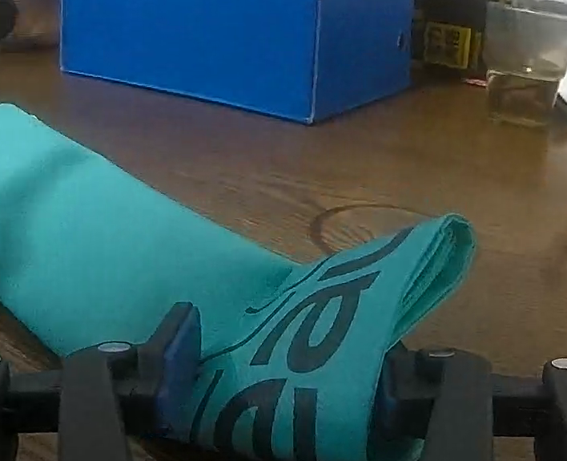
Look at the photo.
Query: How far is the point at (203, 213) located from the brown table at (562, 280)?
Result: Approximately 6.6 inches.
Query: Need depth of the point at (2, 261) from the camera.
Result: Approximately 7.5 inches.
Query: How far back from the lens is the brown table at (562, 280)?
Result: Approximately 9.6 inches.
